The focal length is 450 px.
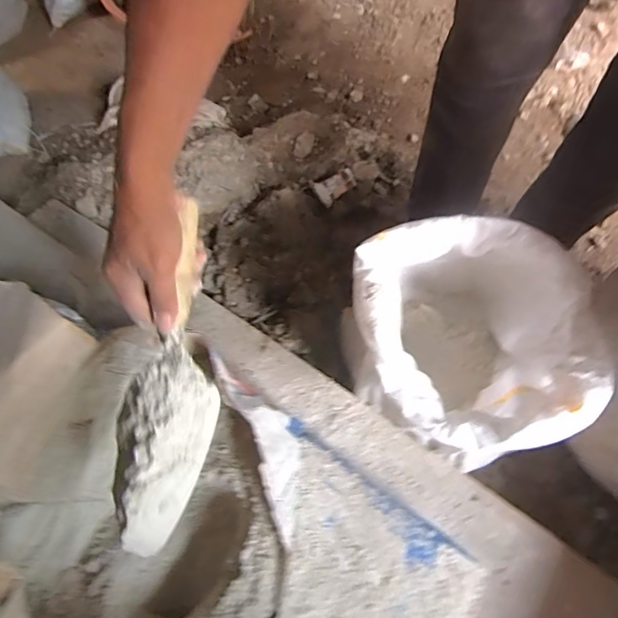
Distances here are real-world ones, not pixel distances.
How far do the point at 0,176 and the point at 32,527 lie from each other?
2.702ft

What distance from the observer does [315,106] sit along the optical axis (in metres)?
1.108

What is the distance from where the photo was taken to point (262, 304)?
2.762ft

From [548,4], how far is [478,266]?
1.074ft

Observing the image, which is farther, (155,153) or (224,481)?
(224,481)

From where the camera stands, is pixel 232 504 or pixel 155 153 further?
pixel 232 504

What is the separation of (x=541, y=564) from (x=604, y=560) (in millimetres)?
154

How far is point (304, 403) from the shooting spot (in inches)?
27.49

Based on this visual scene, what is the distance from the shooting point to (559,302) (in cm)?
50.6

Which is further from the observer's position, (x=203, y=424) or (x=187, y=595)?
(x=187, y=595)

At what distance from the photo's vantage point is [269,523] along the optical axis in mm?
490

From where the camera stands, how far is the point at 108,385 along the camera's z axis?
22.12 inches

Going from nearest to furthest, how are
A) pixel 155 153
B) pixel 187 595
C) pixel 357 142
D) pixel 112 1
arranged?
pixel 155 153
pixel 187 595
pixel 357 142
pixel 112 1

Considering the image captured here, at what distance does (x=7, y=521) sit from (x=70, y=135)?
0.882m

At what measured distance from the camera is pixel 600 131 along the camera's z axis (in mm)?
529

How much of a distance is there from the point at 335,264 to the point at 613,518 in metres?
0.616

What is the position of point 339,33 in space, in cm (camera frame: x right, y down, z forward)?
(8.3, -73.7, 120.7)

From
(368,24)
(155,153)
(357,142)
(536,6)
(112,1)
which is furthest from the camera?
(368,24)

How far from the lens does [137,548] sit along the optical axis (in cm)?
35.2

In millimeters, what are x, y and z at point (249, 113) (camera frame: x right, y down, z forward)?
(-144, -476, 1100)

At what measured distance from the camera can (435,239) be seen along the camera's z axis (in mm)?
548

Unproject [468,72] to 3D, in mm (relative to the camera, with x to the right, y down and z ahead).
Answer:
(179, -266, 508)

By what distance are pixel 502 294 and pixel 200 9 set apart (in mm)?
562
